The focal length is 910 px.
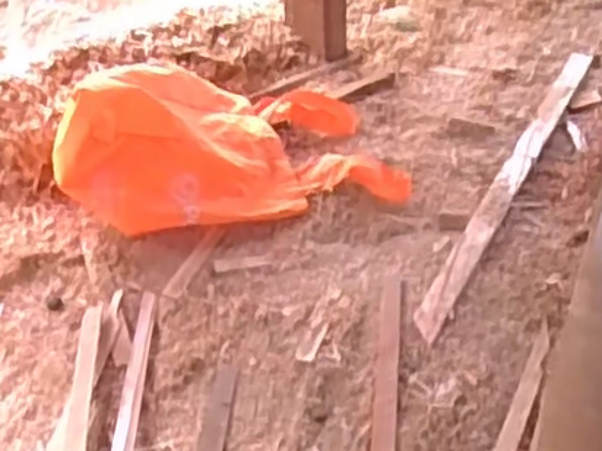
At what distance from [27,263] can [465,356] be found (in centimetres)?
59.0

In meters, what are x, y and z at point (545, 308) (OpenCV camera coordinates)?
(0.300, 0.102, 1.127)

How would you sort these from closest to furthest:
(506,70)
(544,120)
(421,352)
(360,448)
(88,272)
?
(360,448)
(421,352)
(88,272)
(544,120)
(506,70)

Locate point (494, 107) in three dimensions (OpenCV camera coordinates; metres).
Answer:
(0.322, -0.197, 1.520)

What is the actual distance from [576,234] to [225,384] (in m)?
0.524

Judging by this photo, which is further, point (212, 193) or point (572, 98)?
point (572, 98)

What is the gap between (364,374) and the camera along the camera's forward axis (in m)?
1.048

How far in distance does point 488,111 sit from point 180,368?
72.6 cm

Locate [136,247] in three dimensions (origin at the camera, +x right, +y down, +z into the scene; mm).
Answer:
(-231, 31, 1267)

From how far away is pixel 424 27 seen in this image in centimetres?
175.1

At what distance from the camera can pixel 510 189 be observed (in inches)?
51.85

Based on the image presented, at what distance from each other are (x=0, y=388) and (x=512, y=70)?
40.55 inches

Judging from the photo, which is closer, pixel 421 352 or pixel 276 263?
pixel 421 352

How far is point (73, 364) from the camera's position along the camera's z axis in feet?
3.579

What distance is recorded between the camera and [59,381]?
1.068 metres

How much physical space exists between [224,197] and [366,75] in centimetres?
45.9

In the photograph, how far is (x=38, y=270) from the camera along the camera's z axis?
1212 mm

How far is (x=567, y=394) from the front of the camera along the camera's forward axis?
92.3 centimetres

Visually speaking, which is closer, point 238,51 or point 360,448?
point 360,448

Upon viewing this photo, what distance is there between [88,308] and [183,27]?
61.5cm

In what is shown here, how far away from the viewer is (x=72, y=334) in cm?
112.9

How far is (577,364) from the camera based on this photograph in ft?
3.136

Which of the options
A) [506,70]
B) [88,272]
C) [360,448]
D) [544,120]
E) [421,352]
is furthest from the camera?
[506,70]
